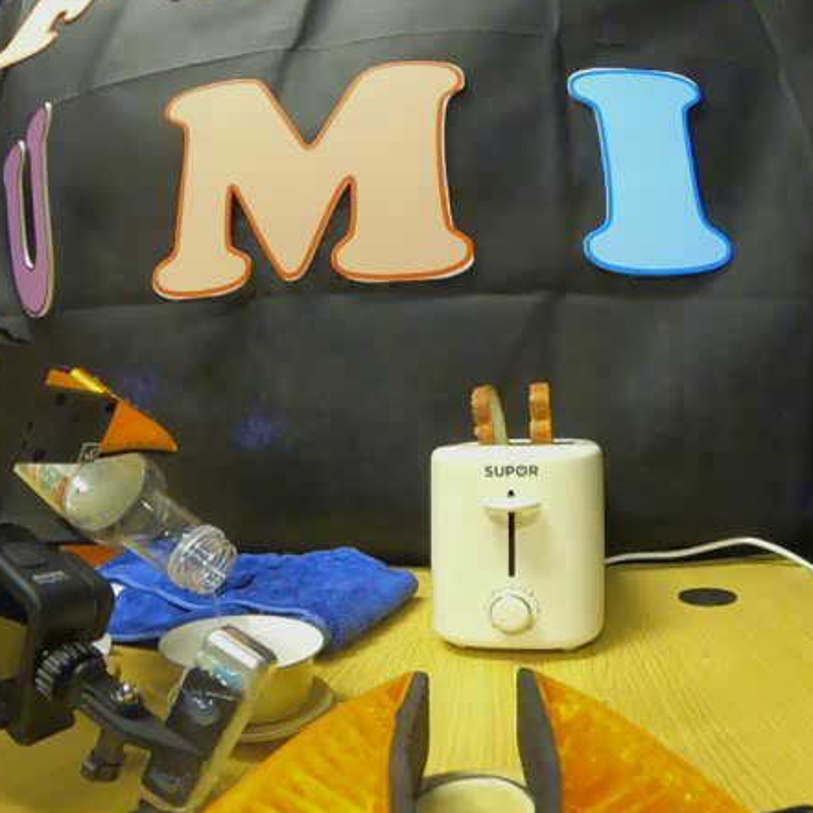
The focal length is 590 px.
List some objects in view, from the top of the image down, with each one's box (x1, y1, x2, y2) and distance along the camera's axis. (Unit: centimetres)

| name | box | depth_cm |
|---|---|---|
| orange letter | [153, 61, 474, 299] | 60.3 |
| blue letter | [568, 68, 732, 275] | 59.9 |
| white toaster | [430, 439, 605, 651] | 39.8 |
| blue towel | [100, 548, 417, 651] | 44.5 |
| white bowl | [159, 614, 324, 726] | 26.2 |

